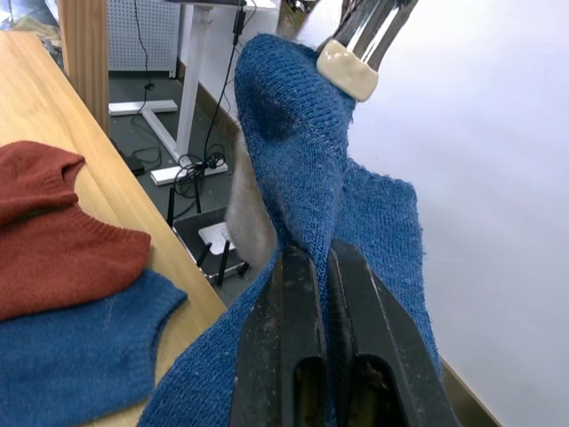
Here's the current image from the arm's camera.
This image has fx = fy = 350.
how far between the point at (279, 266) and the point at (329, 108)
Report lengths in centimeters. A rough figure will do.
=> 6 cm
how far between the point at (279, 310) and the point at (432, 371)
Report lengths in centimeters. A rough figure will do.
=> 3 cm
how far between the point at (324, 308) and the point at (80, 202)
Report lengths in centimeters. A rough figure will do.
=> 27 cm
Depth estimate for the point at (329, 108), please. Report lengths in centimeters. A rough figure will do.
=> 11 cm
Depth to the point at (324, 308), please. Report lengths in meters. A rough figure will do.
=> 0.08 m
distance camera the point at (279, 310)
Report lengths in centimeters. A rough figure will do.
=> 7 cm
